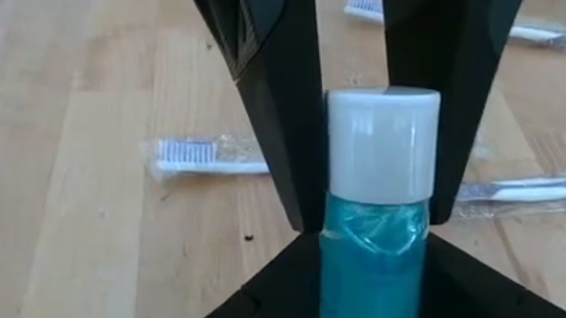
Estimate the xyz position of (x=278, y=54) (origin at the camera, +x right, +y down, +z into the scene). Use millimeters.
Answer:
(-1, -18, 82)

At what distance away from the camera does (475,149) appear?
27.5 cm

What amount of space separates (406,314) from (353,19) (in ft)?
0.981

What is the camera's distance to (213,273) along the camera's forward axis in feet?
0.719

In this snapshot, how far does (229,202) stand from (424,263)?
0.540 feet

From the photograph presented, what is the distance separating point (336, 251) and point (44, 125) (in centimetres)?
23.4

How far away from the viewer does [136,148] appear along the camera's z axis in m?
0.262

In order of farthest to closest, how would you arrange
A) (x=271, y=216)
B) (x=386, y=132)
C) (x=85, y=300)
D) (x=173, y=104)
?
1. (x=173, y=104)
2. (x=271, y=216)
3. (x=85, y=300)
4. (x=386, y=132)

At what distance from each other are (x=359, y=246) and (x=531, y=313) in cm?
3.0

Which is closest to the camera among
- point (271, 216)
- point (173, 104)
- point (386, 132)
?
point (386, 132)

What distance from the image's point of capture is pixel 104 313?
0.674 ft

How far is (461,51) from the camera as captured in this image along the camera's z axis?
90mm

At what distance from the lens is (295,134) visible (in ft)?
0.277

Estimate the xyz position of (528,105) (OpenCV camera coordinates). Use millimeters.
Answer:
(169, -37, 303)

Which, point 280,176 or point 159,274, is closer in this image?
point 280,176

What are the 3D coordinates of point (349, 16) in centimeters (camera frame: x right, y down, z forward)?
(5.2, -10.9, 35.2)

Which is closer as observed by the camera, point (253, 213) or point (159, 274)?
point (159, 274)

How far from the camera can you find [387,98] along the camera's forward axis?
3.10 inches

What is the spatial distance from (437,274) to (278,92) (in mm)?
45

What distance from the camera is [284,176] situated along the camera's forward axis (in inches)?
3.51

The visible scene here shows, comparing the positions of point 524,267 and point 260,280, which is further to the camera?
point 524,267

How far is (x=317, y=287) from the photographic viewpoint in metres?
0.087

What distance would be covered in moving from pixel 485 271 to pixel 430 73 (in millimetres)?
43
